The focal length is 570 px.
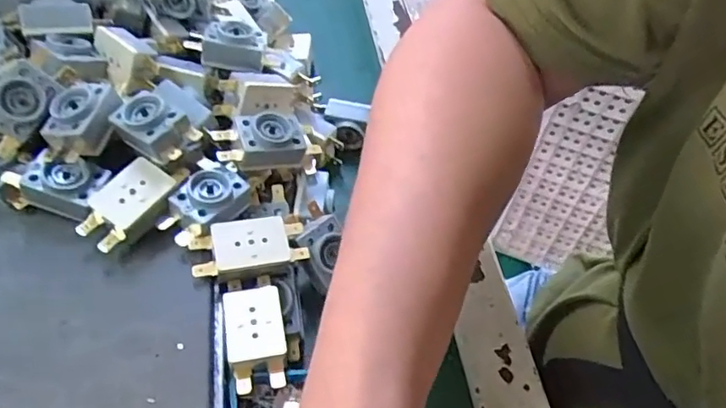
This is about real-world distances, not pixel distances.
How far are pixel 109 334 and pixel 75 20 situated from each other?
191 millimetres

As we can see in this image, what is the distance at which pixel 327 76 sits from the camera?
1.543 ft

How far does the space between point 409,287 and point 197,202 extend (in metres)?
0.15

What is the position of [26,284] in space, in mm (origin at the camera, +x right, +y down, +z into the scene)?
(-168, 40, 283)

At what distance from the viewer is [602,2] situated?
0.759 feet

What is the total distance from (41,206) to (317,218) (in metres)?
0.15

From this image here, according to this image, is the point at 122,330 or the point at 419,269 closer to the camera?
the point at 419,269

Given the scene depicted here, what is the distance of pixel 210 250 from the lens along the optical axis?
0.973 ft

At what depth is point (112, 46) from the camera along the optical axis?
0.33 metres

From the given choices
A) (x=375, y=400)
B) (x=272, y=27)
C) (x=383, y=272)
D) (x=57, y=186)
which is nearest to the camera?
(x=375, y=400)

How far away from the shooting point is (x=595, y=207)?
59.4 cm

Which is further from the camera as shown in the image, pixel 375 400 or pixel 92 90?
pixel 92 90

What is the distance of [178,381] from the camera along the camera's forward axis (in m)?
0.26

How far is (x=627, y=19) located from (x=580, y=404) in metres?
0.20

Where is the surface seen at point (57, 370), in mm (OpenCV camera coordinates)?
(-138, 75, 257)

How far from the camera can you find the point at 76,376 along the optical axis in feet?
0.84

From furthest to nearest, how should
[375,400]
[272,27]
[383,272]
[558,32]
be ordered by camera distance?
[272,27] → [558,32] → [383,272] → [375,400]

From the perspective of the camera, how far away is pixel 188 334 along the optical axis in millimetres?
273

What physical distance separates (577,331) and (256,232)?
0.20m

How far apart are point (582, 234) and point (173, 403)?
1.641 ft

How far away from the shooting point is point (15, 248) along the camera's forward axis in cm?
29.6

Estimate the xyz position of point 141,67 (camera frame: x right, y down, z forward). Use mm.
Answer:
(-128, -79, 328)

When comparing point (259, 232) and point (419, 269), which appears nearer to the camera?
point (419, 269)
